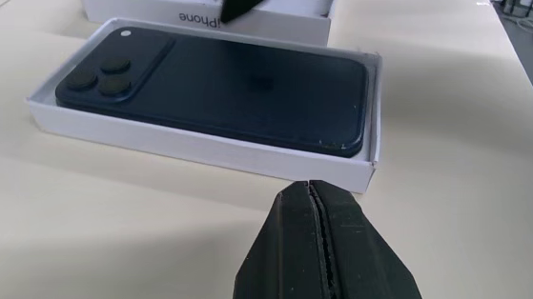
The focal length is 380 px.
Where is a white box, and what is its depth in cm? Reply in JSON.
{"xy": [351, 174], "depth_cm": 16.7}
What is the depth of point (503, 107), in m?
0.231
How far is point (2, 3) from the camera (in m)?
0.291
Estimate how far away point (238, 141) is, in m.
0.169
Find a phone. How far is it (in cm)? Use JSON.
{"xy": [160, 69], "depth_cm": 19.8}
